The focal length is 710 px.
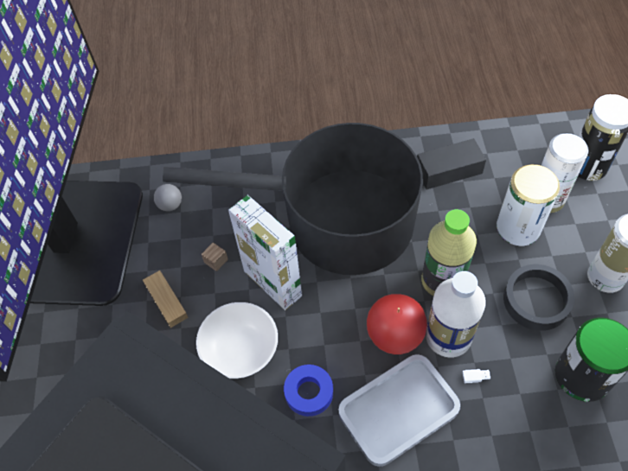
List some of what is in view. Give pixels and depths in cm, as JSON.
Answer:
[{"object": "tray", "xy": [399, 410], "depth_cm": 93.8}, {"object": "plug", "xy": [475, 376], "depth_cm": 95.2}, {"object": "block", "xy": [165, 299], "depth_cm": 102.3}, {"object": "can", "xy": [622, 252], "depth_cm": 92.7}]

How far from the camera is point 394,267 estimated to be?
3.458 feet

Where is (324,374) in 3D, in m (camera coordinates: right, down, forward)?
(0.015, 0.187, 0.951)

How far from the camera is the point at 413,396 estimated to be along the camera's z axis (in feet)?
3.11

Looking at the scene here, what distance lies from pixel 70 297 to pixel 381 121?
48.24 inches

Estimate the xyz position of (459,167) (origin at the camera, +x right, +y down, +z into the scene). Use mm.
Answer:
(227, -106, 1100)

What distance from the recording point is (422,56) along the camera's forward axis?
85.69 inches

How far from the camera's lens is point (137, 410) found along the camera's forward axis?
0.47 metres

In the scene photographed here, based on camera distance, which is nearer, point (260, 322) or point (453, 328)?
point (453, 328)

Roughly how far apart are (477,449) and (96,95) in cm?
166.7

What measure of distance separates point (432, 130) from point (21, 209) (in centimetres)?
65.7

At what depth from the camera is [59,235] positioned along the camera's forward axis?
1.04 m

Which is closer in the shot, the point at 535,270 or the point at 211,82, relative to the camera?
the point at 535,270

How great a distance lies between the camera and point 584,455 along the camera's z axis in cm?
90.1

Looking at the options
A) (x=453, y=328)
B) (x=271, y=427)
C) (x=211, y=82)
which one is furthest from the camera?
(x=211, y=82)

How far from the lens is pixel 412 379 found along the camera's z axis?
0.96 metres

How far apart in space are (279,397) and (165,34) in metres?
1.64

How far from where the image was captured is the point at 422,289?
3.388 ft
